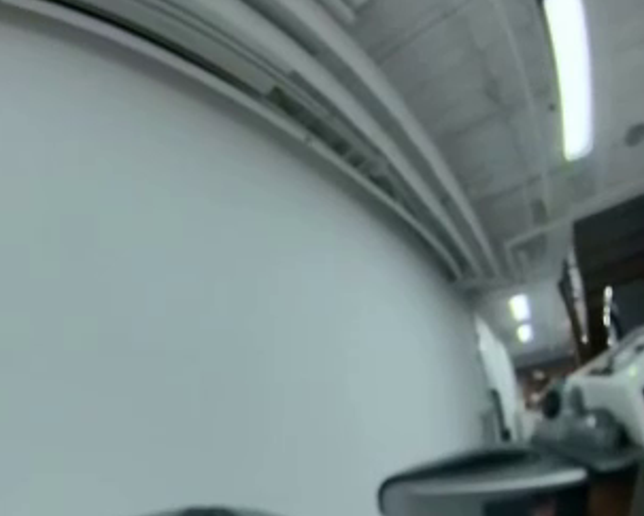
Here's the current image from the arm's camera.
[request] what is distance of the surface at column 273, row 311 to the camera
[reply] 96.3 cm.
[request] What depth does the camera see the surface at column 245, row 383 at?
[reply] 75.4 cm.
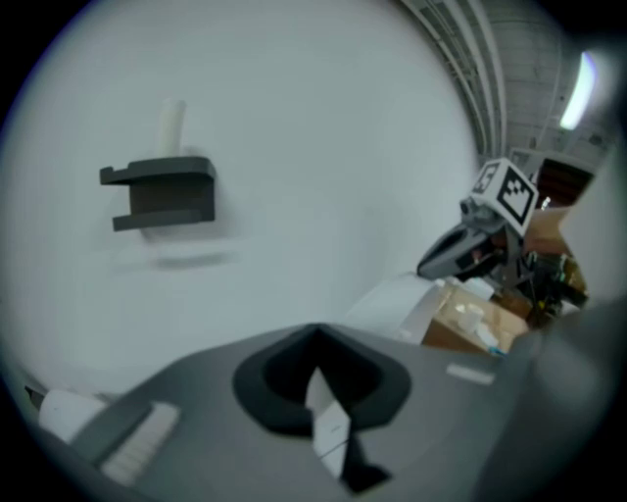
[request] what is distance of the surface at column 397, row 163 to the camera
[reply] 44.3 cm.
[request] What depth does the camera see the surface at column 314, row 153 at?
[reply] 30.1 cm.
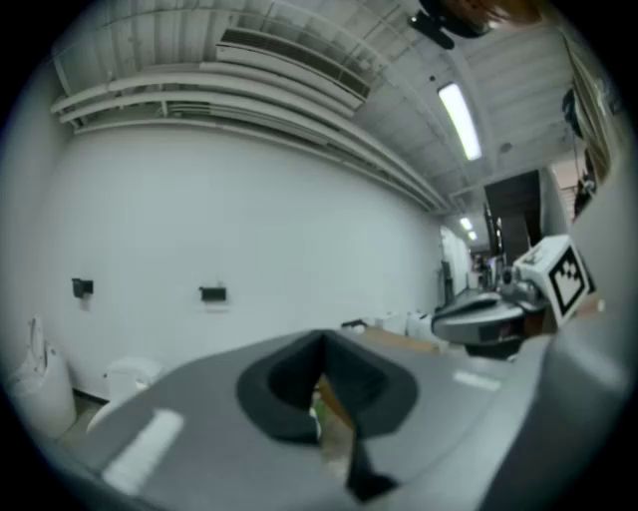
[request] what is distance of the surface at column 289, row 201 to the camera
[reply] 127.5 cm.
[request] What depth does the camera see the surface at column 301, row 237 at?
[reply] 129.4 cm.
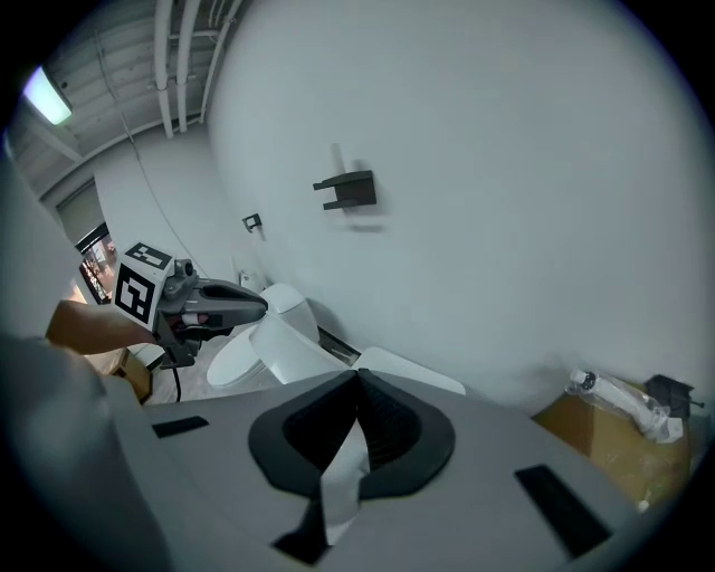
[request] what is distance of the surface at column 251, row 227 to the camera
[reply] 120.9 cm.
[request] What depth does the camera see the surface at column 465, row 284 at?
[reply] 41.3 cm.
